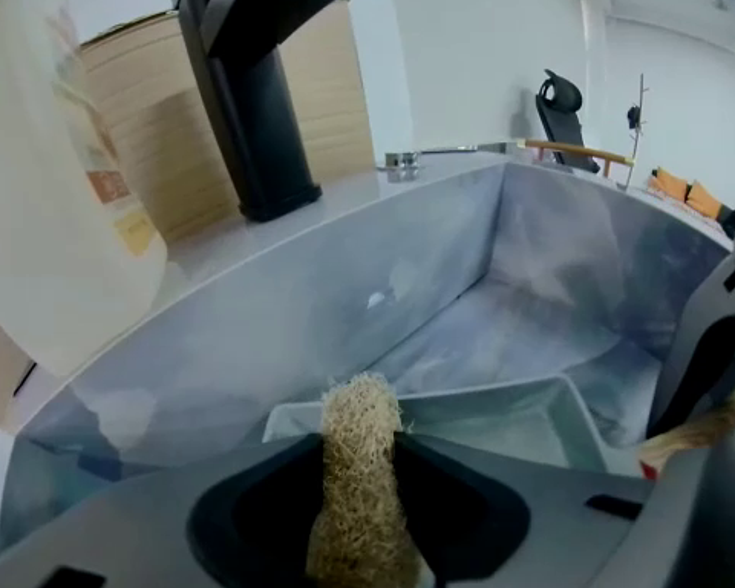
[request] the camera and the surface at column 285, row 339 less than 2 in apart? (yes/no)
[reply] no
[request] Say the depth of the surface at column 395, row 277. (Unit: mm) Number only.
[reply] 164
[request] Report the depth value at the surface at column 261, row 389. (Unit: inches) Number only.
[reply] 5.0
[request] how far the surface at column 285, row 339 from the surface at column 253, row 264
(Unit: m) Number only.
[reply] 0.048
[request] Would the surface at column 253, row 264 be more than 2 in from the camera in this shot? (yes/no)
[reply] yes
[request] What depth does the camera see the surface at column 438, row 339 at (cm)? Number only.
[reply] 21.0
